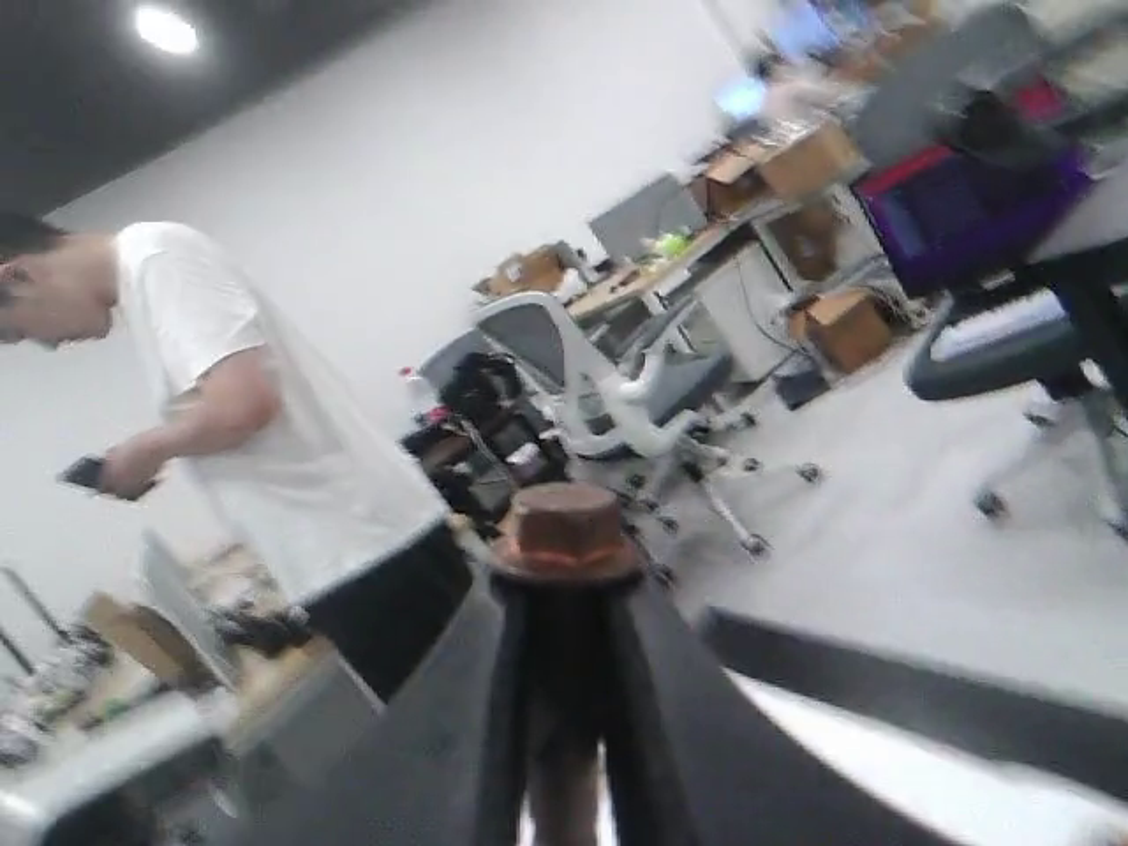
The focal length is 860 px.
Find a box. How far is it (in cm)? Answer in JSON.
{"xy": [843, 325], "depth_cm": 359.0}
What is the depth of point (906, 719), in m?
0.667
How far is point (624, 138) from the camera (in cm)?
520.6
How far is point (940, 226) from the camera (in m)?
2.202
